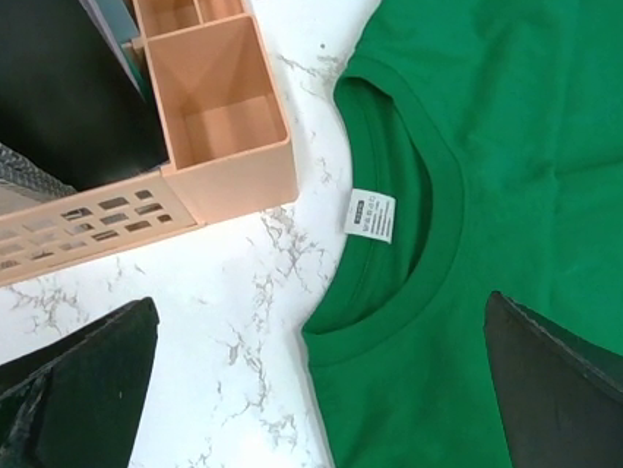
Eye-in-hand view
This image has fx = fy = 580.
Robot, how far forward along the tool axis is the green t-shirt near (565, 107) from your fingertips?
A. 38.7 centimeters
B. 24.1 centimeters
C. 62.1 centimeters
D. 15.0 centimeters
B

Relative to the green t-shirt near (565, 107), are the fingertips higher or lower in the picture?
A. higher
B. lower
B

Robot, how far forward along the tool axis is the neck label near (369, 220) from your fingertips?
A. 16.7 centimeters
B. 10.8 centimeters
A

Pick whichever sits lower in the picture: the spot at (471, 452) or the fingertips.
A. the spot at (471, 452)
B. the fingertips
A

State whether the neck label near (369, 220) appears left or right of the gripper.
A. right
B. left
A

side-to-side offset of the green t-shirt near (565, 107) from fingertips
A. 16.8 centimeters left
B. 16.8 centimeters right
B

